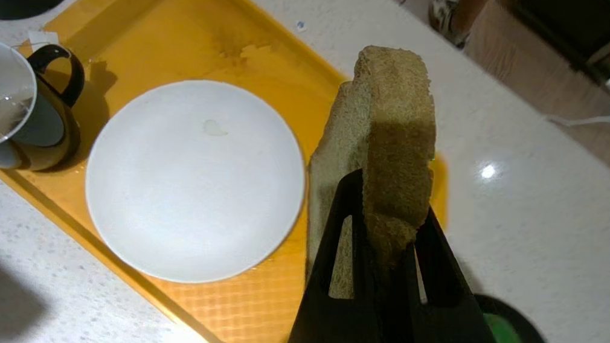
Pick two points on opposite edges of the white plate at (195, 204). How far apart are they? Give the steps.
True size ≈ 20.1 cm
Opposite edges: (195, 81), (195, 282)
Size in the image = 282 − 81 = 201 px
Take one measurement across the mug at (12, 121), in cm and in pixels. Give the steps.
True size ≈ 9.4 cm
Opposite edges: (8, 168), (18, 53)
Size in the image = √((18 − 8)² + (168 − 53)²) = 115 px
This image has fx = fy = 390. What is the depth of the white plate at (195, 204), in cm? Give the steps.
Depth = focal length × true size / size in the image = 390 × 20.1 / 201 = 39.0 cm
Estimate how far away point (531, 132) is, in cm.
47.4
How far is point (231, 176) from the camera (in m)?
0.39
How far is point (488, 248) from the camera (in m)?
0.44
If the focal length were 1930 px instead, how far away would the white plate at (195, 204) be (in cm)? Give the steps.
Depth = focal length × true size / size in the image = 1930 × 20.1 / 201 = 193.0 cm
